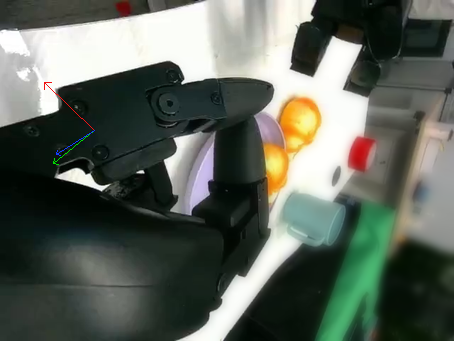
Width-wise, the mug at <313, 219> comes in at 11.7 centimetres.
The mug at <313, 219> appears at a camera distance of 49.2 centimetres.
